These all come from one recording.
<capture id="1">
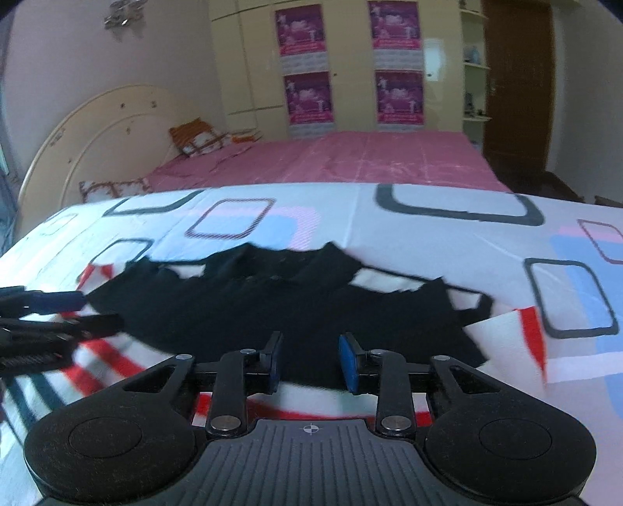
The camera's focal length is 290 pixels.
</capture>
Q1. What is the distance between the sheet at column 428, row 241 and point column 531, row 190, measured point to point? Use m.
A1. 2.65 metres

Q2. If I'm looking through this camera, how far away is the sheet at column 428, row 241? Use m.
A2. 0.29 metres

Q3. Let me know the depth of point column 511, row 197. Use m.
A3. 0.36 metres

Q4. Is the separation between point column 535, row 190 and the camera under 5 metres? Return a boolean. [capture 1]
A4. true

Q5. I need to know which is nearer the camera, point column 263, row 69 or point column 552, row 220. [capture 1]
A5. point column 552, row 220

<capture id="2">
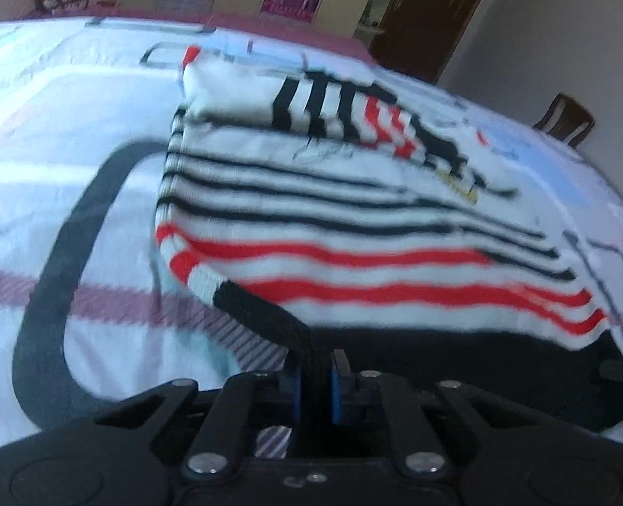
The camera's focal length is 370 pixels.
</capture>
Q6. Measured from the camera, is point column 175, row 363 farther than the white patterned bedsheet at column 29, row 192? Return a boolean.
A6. false

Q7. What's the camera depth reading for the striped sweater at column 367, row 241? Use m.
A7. 0.26 metres

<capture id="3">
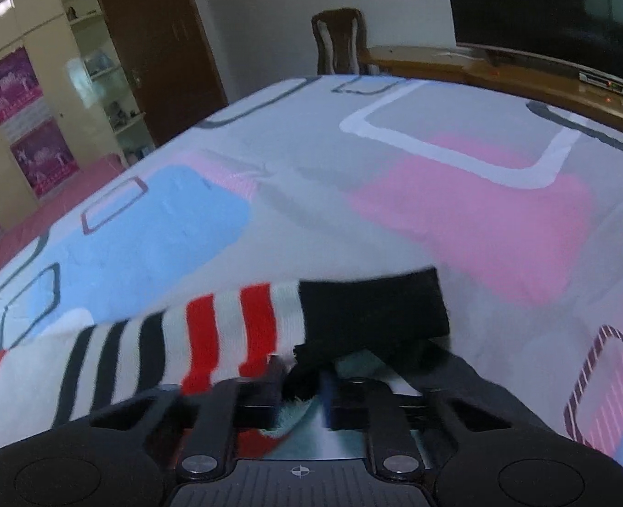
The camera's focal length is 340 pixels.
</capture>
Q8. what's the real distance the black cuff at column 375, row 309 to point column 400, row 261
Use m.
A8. 0.05 metres

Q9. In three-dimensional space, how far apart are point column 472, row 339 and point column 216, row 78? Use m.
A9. 3.40 metres

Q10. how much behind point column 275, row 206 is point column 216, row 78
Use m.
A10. 2.64 metres

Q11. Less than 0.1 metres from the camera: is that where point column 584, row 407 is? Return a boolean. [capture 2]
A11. false

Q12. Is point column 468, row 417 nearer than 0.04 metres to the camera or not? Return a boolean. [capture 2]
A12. false

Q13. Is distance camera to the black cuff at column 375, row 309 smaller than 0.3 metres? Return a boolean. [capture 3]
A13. true

